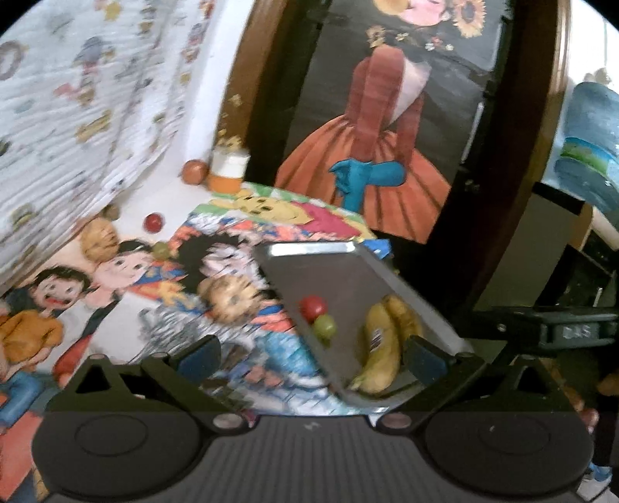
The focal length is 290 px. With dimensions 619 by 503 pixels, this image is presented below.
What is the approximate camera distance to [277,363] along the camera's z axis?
248mm

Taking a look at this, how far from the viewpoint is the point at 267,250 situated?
424 millimetres

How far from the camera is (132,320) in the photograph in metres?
0.226

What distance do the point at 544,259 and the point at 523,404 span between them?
803 mm

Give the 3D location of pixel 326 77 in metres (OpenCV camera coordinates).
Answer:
(0.043, -0.587, 0.744)

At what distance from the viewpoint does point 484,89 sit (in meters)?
0.737

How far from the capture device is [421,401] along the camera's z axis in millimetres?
66

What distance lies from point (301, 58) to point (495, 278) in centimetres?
92.7

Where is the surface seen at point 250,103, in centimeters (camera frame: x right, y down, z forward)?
(-15.0, -39.7, 60.1)

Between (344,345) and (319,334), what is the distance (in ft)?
0.101

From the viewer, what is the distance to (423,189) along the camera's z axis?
92.4 cm

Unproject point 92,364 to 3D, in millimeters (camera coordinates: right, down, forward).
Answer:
(-72, 31, 69)

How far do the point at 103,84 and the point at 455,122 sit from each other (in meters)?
0.982

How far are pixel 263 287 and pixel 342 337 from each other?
117 millimetres

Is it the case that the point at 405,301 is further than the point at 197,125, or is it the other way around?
the point at 197,125

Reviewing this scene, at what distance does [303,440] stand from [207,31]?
73.3 centimetres

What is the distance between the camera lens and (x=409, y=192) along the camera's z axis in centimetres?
93.2

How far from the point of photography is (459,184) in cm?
91.3

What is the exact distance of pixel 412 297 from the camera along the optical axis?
0.401 meters

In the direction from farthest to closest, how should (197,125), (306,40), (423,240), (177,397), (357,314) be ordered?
1. (423,240)
2. (306,40)
3. (197,125)
4. (357,314)
5. (177,397)

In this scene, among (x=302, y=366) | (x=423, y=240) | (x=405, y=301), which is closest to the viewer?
(x=302, y=366)

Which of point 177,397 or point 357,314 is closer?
point 177,397

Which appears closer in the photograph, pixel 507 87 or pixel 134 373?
pixel 134 373
